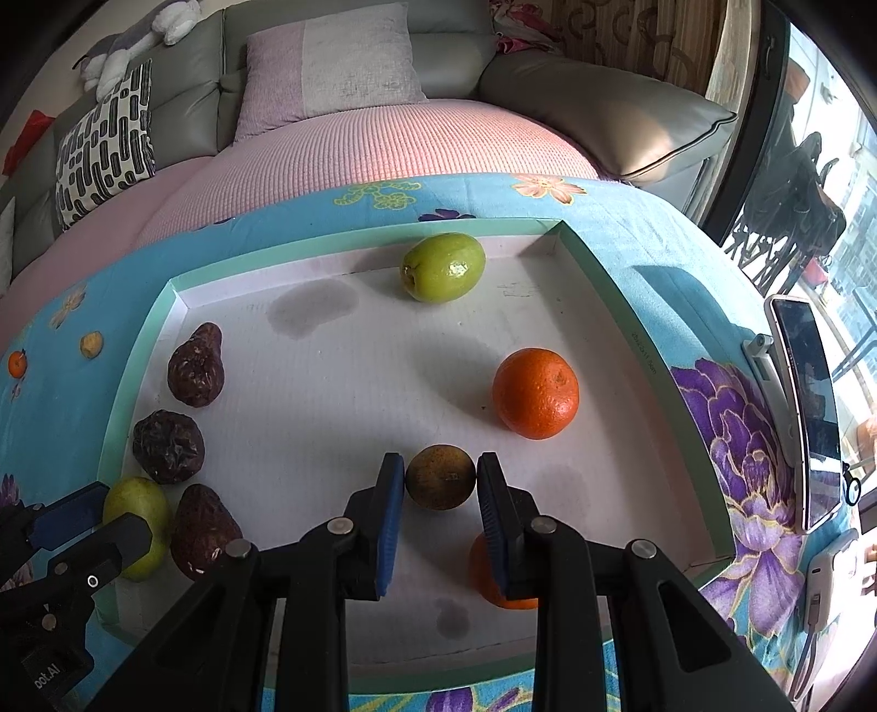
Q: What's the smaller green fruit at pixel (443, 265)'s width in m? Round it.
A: approximately 0.05 m
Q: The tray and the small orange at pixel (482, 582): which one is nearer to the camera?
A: the small orange
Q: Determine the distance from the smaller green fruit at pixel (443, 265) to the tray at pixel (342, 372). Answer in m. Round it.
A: approximately 0.08 m
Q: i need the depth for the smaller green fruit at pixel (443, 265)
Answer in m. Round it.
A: approximately 0.17 m
